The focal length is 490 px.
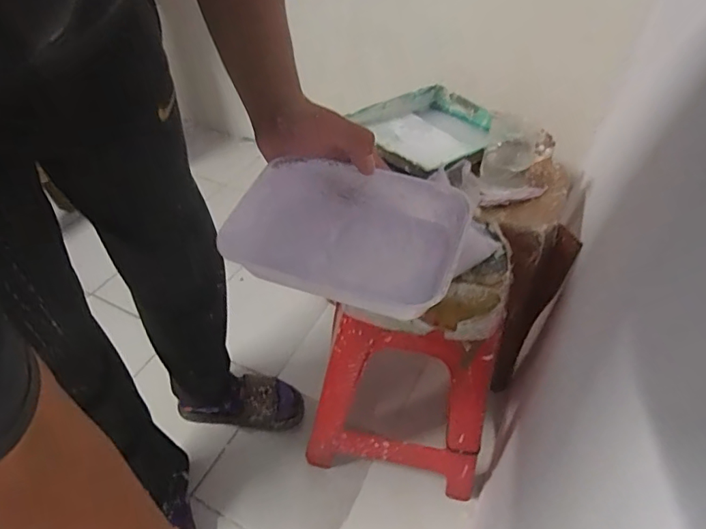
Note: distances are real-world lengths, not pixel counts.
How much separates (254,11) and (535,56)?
2.03m

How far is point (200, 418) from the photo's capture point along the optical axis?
112.4 cm

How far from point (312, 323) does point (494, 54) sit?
1644 millimetres

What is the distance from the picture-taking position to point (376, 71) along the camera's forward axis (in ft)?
7.77

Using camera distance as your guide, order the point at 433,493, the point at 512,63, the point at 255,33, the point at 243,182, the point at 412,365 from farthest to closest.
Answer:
the point at 512,63 > the point at 243,182 > the point at 412,365 > the point at 433,493 > the point at 255,33

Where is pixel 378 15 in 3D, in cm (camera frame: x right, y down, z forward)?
(12.0, -118.1, 231.6)

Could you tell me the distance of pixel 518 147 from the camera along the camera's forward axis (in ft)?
3.43

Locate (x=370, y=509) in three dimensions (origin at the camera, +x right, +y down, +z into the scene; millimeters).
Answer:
(36, 513, 1022)

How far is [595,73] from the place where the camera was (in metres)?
2.00

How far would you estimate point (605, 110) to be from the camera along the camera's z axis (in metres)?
1.94

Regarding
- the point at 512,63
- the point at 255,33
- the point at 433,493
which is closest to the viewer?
the point at 255,33

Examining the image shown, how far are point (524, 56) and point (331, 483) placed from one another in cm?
195.9

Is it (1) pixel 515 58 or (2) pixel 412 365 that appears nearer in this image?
(2) pixel 412 365

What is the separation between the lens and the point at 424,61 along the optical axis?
2320 mm

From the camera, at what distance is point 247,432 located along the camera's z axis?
112.4cm

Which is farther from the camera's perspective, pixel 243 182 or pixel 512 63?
pixel 512 63

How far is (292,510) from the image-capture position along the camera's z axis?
3.292 ft

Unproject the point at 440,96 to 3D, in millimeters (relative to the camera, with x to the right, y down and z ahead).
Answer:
(233, -446, 1297)

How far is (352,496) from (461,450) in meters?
0.29

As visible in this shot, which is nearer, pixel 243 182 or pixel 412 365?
pixel 412 365

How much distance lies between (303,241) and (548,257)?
0.70 meters

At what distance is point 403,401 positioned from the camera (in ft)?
3.78

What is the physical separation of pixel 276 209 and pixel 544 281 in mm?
729
